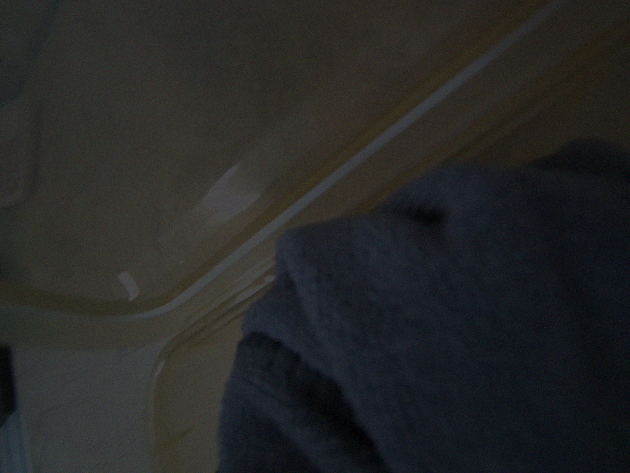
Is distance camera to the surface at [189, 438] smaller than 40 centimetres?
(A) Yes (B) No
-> A
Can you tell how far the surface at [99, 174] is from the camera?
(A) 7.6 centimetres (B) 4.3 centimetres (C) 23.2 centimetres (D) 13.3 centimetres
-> C
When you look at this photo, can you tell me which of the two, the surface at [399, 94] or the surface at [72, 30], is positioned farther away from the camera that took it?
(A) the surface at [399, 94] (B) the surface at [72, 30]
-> B
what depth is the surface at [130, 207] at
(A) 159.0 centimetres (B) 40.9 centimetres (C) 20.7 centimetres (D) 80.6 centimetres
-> C
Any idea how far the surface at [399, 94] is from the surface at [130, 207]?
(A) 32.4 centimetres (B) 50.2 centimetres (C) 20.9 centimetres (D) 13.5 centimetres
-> C
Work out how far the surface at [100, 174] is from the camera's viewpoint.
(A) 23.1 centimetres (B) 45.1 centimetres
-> A
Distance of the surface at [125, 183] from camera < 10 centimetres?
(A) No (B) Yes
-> A
